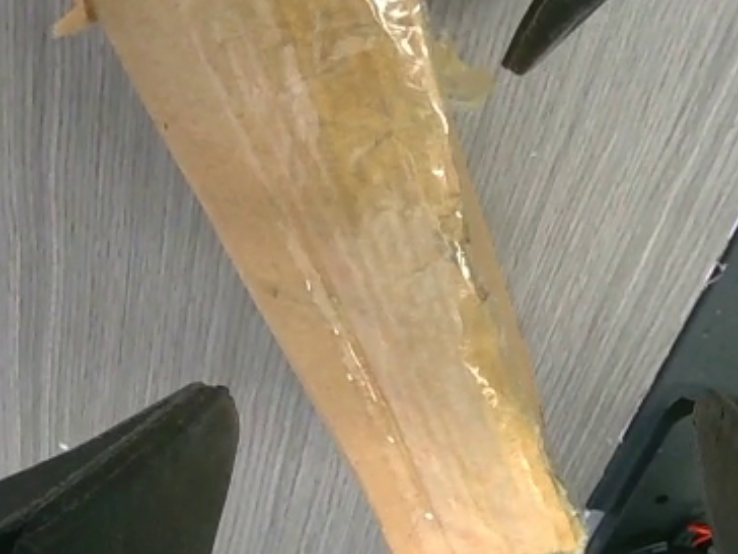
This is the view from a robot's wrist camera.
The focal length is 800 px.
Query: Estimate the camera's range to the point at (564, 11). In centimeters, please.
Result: 15.6 centimeters
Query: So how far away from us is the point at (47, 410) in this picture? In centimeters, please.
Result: 30.1 centimeters
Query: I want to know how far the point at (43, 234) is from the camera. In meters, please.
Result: 0.262 meters
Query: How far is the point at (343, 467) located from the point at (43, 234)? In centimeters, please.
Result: 14.2 centimeters
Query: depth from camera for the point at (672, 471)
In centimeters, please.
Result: 32.3 centimeters
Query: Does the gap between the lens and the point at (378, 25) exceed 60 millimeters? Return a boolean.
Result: true
